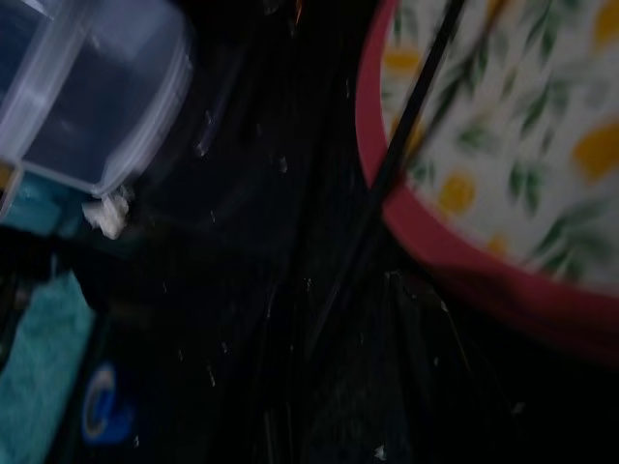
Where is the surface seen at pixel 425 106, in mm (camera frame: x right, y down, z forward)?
(42, -44, 143)

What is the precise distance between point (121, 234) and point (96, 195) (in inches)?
3.28

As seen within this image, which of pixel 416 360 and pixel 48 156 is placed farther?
pixel 48 156

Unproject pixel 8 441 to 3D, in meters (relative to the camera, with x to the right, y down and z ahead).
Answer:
(-0.270, 0.191, 0.346)

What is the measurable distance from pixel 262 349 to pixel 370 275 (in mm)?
77

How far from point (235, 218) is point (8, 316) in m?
0.406

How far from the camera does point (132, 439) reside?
23.6 centimetres

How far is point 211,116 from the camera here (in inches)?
11.90

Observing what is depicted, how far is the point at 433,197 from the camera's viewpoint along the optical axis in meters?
0.128

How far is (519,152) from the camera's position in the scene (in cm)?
11.6

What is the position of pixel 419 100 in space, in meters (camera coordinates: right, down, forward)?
(0.040, -0.047, 0.145)

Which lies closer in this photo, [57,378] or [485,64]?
[485,64]

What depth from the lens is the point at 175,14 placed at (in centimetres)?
36.0

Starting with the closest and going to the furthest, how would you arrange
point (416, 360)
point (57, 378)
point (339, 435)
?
1. point (416, 360)
2. point (339, 435)
3. point (57, 378)

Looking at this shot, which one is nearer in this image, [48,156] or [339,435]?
[339,435]

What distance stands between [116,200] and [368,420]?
30.9 centimetres

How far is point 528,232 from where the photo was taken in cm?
10.5

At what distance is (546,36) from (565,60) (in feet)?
0.038

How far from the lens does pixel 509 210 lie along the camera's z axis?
0.366 ft

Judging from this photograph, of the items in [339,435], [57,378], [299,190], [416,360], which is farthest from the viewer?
[57,378]

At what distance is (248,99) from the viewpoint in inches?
10.46

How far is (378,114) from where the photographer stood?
0.154 m
